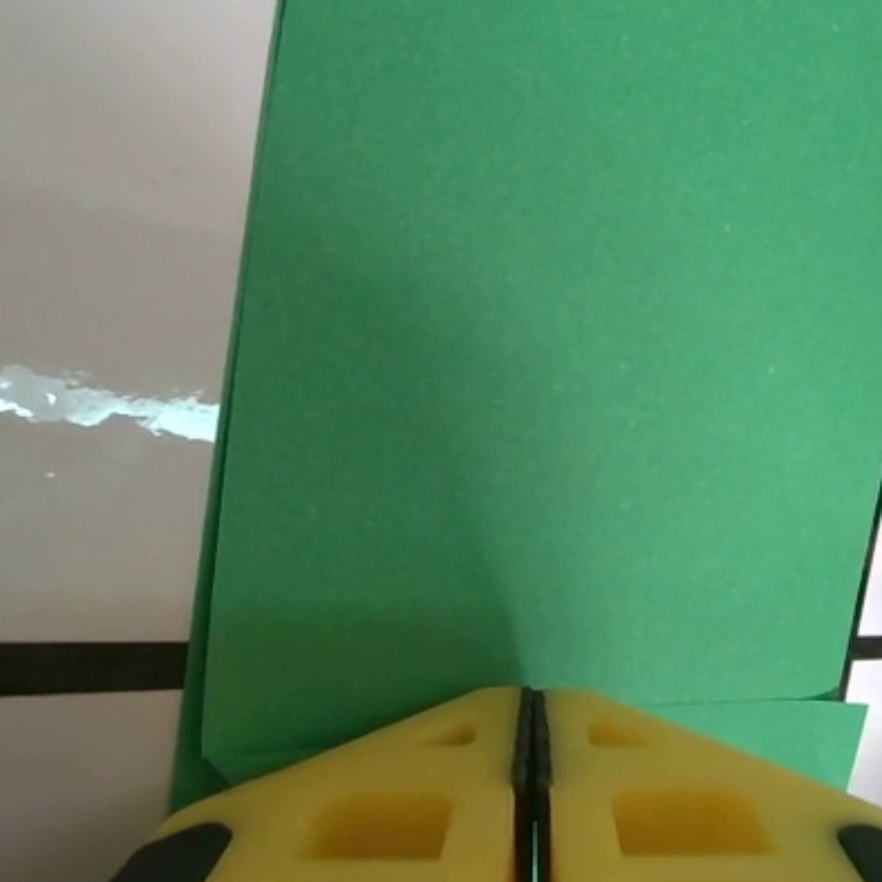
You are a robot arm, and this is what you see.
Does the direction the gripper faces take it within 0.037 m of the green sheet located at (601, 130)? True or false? false
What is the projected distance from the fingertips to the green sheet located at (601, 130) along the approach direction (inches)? roughly 1.1 in
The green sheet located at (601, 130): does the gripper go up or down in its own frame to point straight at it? up
